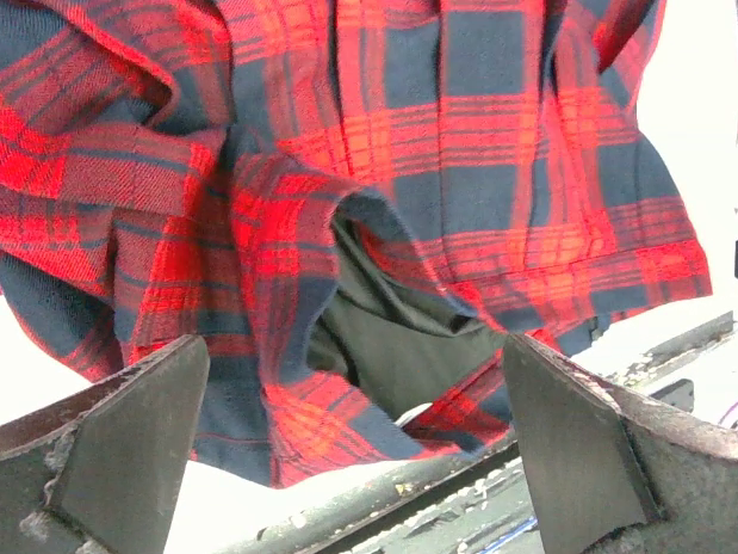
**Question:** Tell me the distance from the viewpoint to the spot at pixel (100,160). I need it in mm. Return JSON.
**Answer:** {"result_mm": 180}

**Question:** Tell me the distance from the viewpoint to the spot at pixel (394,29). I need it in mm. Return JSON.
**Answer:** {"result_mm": 264}

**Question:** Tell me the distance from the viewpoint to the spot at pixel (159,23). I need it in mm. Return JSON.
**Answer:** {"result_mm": 198}

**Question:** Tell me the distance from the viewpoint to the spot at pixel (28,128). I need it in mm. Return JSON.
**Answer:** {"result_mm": 175}

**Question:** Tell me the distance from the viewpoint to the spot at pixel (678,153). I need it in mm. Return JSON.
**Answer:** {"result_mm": 525}

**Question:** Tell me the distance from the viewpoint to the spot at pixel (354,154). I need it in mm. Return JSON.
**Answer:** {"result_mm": 274}

